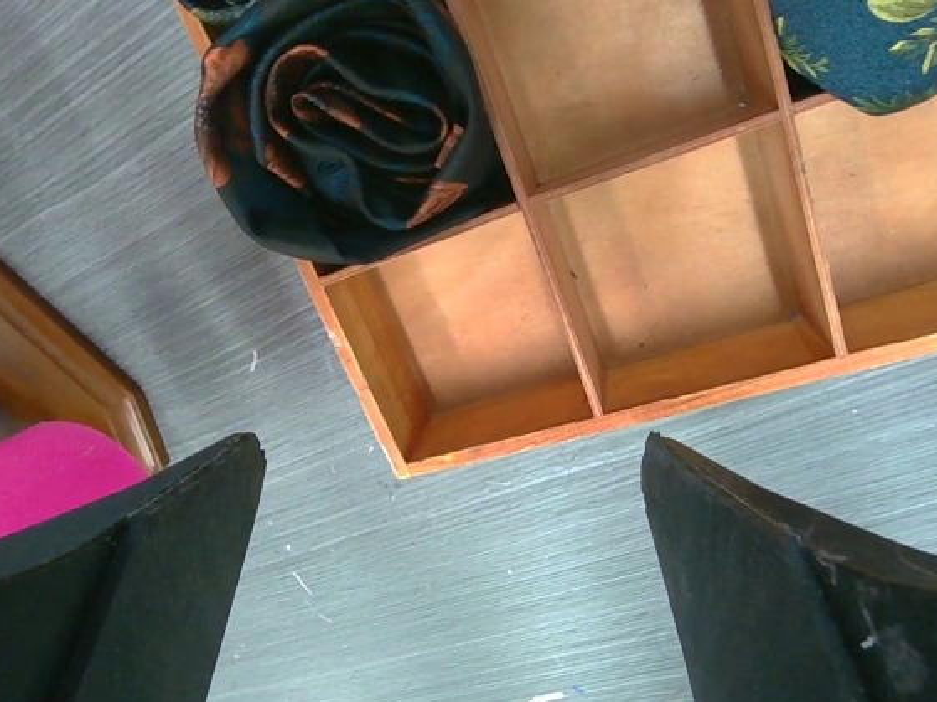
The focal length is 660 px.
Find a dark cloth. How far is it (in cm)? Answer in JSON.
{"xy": [346, 139], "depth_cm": 22.3}
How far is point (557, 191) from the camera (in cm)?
22.0
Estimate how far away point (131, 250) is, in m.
0.316
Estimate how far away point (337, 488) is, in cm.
34.4
